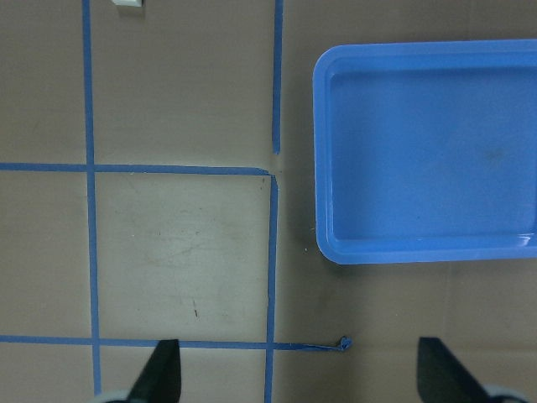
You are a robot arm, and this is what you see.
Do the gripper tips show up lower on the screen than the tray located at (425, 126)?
Yes.
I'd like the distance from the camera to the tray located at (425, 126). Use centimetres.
49.9 cm, roughly.
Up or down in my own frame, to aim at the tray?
Head up to aim at the tray.
